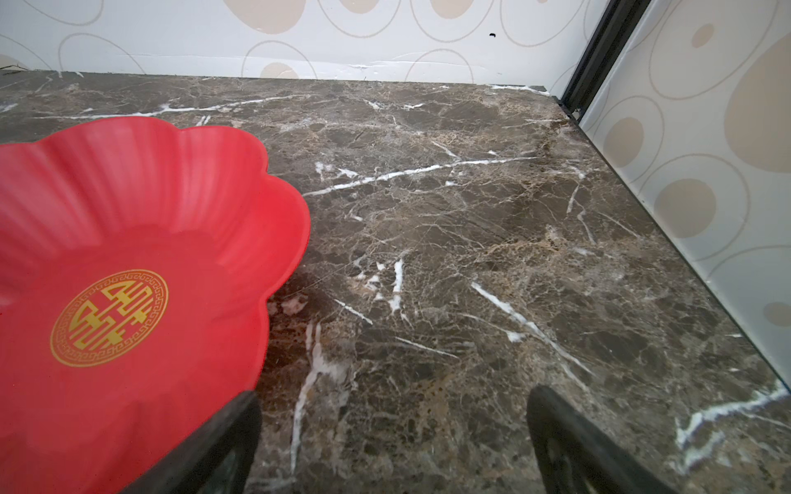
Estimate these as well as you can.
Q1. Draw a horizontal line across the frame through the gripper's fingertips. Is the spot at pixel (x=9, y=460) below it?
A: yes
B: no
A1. A: yes

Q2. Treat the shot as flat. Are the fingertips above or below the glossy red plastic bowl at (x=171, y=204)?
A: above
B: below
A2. B: below

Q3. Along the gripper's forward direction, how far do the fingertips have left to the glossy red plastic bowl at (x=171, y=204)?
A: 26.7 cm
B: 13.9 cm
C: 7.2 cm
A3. B: 13.9 cm

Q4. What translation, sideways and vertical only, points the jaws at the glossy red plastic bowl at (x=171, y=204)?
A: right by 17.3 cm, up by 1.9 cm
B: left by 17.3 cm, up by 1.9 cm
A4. B: left by 17.3 cm, up by 1.9 cm

